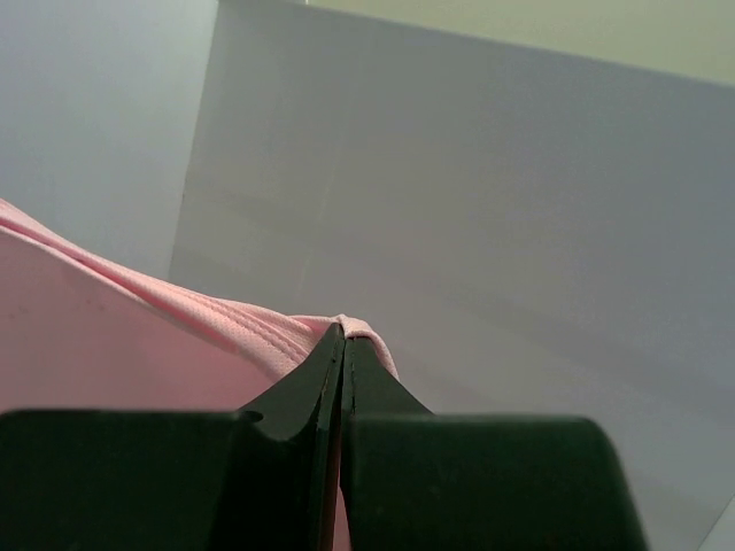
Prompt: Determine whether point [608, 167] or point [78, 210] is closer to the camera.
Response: point [608, 167]

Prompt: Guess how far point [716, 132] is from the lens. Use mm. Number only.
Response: 630

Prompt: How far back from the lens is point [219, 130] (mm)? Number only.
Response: 1014

